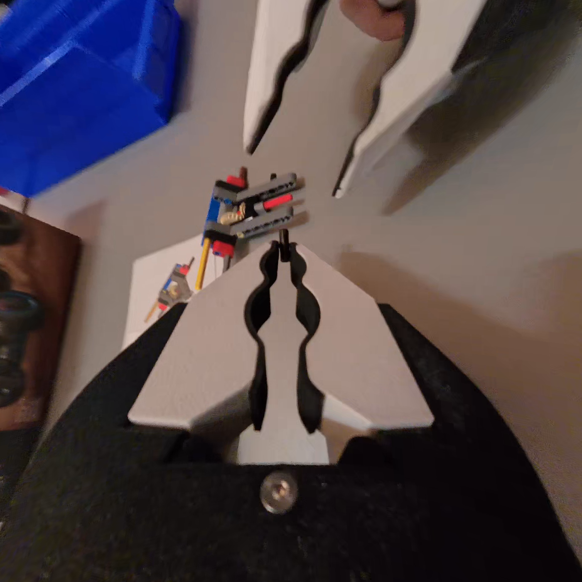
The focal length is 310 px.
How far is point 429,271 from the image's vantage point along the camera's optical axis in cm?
17.5

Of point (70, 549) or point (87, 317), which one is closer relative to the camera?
point (70, 549)

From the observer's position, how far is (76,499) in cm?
5.3

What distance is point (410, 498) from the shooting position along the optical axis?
0.169 feet

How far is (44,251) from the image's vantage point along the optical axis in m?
0.297

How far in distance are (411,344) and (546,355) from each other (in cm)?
10.3

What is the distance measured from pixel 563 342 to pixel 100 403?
17.8 cm

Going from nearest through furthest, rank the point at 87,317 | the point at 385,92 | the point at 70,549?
the point at 70,549
the point at 385,92
the point at 87,317

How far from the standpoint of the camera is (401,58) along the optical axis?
11.9 centimetres

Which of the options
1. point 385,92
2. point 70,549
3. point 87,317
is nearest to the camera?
point 70,549

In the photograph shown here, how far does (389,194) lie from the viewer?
197mm

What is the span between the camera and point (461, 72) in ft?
0.647

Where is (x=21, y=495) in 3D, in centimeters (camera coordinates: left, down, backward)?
(4.6, 3.5, -5.3)

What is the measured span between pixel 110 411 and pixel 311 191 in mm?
193

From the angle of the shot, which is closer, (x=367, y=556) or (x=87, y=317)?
(x=367, y=556)

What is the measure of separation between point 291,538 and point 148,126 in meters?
0.384

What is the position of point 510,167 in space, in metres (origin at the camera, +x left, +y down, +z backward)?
(-0.120, -0.068, -0.171)

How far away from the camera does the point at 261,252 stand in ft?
0.404

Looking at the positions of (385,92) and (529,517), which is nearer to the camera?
(529,517)

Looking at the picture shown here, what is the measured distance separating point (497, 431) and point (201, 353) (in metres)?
0.068

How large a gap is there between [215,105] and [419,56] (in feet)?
0.796

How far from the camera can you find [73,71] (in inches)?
10.02

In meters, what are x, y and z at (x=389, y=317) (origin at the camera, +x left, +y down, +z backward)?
(-0.029, 0.007, -0.093)
